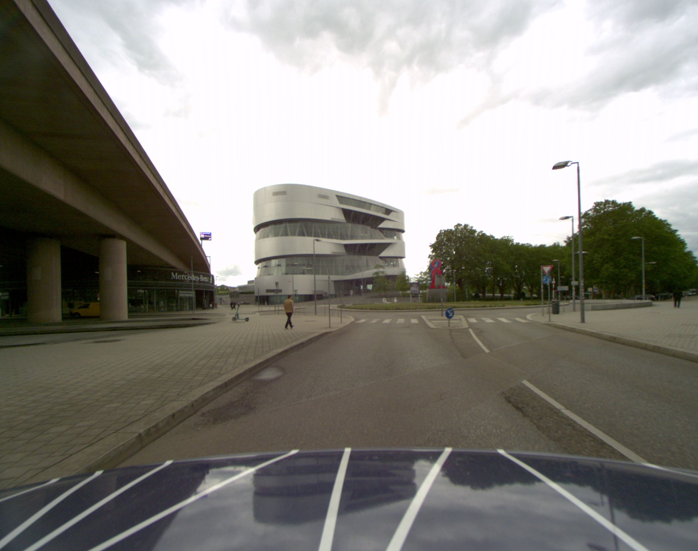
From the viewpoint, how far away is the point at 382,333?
1257 cm

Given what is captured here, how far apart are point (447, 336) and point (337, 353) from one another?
175 inches

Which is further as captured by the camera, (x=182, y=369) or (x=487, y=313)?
(x=487, y=313)

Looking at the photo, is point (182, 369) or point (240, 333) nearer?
point (182, 369)

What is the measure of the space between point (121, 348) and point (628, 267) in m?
77.6

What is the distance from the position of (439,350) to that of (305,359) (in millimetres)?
3811

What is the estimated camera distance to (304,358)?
27.8 ft

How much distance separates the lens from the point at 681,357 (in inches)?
263

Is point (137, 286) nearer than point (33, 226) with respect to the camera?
No

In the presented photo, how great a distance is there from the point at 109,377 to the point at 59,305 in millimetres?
28260

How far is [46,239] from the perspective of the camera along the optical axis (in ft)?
82.6

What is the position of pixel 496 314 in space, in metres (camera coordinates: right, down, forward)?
(12.12, 3.23, 24.30)

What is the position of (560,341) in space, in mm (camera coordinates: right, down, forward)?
(6848, 2165, 9490)

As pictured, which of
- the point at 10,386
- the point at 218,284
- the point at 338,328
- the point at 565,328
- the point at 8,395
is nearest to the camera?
the point at 8,395

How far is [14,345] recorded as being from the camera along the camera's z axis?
11.5 meters

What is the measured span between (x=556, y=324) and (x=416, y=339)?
28.2 ft

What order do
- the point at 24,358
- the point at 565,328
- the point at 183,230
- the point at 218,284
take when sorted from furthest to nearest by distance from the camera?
the point at 218,284 → the point at 183,230 → the point at 565,328 → the point at 24,358

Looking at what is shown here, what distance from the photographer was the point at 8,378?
5.66m

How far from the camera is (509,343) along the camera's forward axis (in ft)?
30.6

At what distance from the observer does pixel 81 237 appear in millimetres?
27400

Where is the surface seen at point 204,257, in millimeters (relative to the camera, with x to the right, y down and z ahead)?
(-28325, -3362, 58792)

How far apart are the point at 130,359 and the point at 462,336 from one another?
1058 cm

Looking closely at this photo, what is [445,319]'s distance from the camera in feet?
62.3
